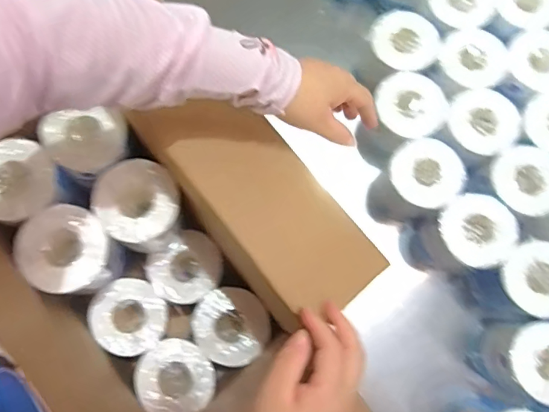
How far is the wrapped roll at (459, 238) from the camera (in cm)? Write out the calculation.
Edges: (399, 238), (519, 238)
Actual size ≈ 18.6 cm
Size in the image = 519 - 399 = 120 px
Focal length ≈ 450 px
Distance from the camera = focal length * actual size / size in the image = 450 * 18.6 / 120 = 69.8 cm
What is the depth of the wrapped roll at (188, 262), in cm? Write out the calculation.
Edges: (155, 292), (217, 247)
Actual size ≈ 11.1 cm
Size in the image = sqrt((217 - 155)^2 + (292 - 247)^2) = 77 px
Distance from the camera = focal length * actual size / size in the image = 450 * 11.1 / 77 = 64.9 cm
